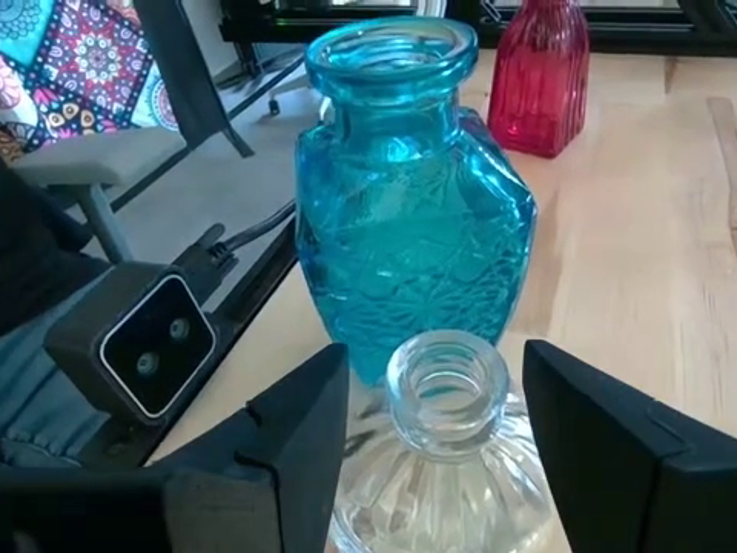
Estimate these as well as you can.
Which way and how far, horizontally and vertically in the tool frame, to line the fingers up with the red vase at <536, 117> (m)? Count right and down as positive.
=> [+0.081, -0.039]
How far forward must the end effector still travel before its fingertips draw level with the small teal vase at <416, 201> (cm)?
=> 3.5
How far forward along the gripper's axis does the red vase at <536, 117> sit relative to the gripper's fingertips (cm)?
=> 23.3
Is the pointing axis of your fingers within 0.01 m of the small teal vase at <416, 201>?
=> No.
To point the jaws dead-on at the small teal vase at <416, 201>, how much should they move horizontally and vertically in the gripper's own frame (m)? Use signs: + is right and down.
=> [-0.004, -0.028]
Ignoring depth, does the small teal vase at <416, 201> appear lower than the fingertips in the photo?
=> No.
